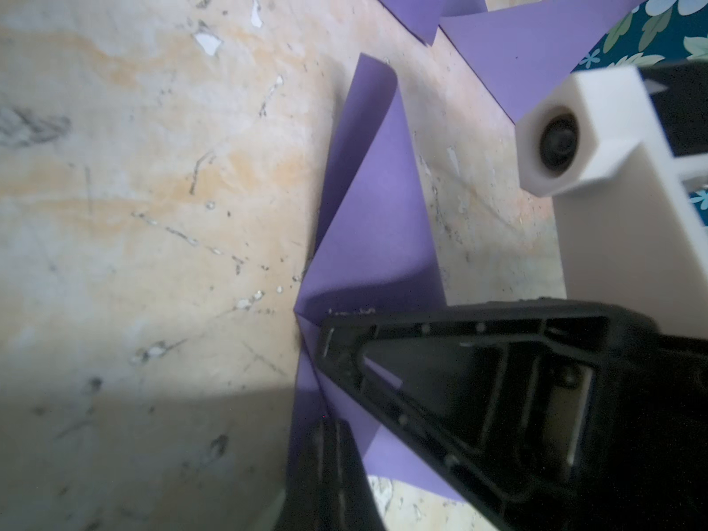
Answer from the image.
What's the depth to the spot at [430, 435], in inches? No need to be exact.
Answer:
3 inches
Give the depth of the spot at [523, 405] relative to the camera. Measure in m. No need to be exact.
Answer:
0.08 metres
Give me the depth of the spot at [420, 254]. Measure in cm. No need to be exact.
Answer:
11 centimetres
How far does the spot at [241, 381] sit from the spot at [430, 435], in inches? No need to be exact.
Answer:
2 inches
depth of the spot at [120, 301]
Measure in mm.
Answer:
64 millimetres
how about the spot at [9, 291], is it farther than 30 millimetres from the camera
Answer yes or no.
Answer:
Yes
